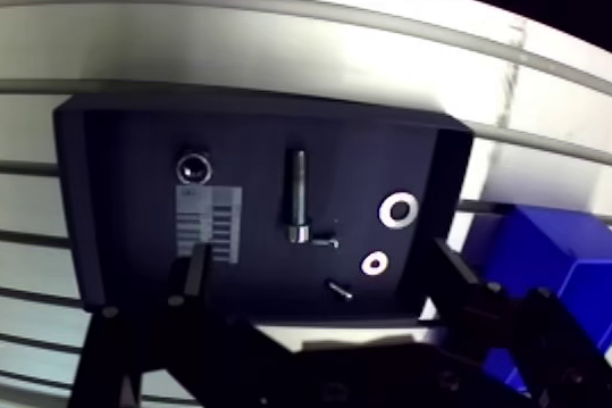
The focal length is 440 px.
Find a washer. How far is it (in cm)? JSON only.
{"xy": [400, 197], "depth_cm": 23.8}
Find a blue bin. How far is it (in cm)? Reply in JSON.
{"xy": [559, 252], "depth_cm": 19.9}
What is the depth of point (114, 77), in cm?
21.3
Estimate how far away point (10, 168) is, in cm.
24.0
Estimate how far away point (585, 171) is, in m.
0.241
